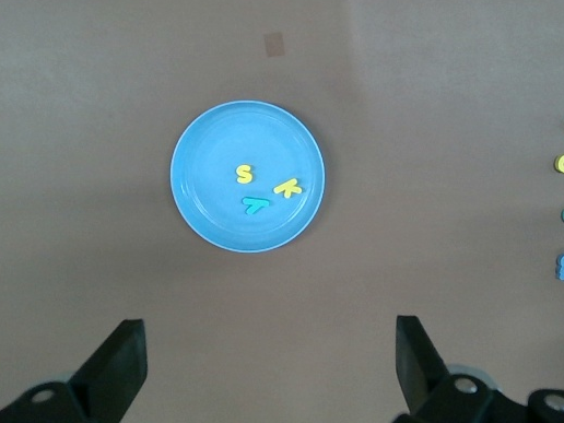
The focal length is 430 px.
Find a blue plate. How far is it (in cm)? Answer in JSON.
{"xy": [204, 194], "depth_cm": 56.3}
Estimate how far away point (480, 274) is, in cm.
58.6
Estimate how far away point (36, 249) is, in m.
0.582
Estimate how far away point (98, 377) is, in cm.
11.5
